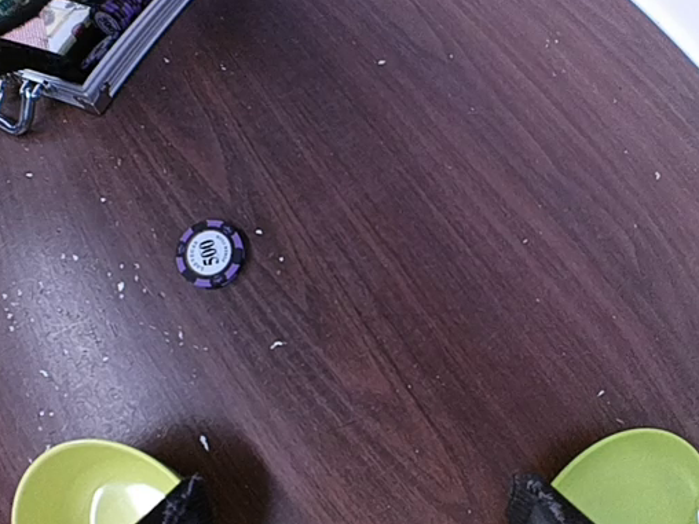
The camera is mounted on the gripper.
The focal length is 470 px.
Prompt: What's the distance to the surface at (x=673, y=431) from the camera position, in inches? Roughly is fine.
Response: I'd say 10 in.

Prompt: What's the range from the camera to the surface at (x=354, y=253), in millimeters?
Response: The camera is 269 mm from the surface at (x=354, y=253).

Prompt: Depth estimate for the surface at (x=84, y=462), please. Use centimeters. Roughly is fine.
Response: Around 20 cm.

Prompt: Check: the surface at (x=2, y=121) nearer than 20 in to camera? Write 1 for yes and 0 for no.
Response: 1

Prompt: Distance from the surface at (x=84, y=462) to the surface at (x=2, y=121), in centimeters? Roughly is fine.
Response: Straight line: 26 cm.

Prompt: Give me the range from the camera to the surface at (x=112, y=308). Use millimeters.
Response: 253 mm from the camera.

